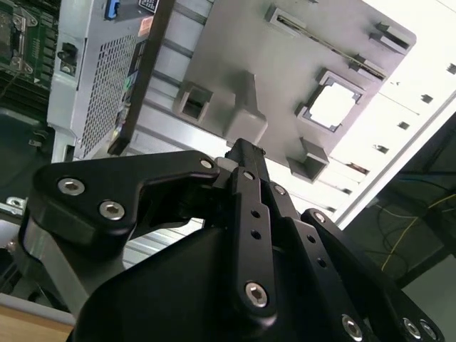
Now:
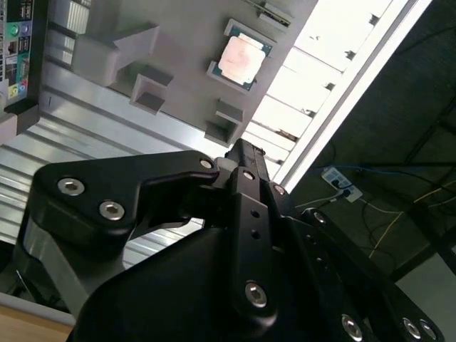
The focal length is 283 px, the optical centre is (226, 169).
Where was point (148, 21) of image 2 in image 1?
[245, 70]
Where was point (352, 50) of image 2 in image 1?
[428, 95]
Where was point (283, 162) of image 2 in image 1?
[350, 191]
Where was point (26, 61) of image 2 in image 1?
[128, 106]
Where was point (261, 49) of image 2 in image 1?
[352, 97]
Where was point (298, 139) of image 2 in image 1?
[368, 171]
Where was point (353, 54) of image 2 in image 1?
[430, 98]
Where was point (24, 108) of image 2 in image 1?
[121, 148]
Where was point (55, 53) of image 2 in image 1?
[151, 95]
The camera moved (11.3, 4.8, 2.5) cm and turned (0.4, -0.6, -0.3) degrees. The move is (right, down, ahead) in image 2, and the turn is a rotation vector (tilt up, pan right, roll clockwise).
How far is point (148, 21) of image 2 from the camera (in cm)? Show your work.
Same point in image 1: (245, 70)
Lens distortion: small
With the camera's turn undone = (245, 70) rotated by (-0.4, 0.6, 0.3) degrees = (248, 72)
Parallax in x = 248 - 148 = 100 px
Pixels from centre = 248 - 226 = 22 px
Depth = (focal length * move right - pixels from centre * move ahead) / parallax = (283 * 11.3 - 22 * 2.5) / 100 = (3197.9 - 55) / 100 = 3142.9 / 100 = 31.4 cm
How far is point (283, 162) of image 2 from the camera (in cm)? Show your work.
Same point in image 1: (350, 191)
Lens distortion: small
With the camera's turn undone = (350, 191) rotated by (-0.4, 0.6, 0.3) degrees = (353, 194)
Parallax in x = 353 - 283 = 70 px
Pixels from centre = 353 - 226 = 127 px
Depth = (focal length * move right - pixels from centre * move ahead) / parallax = (283 * 11.3 - 127 * 2.5) / 70 = (3197.9 - 317.5) / 70 = 2880.4 / 70 = 41.1 cm
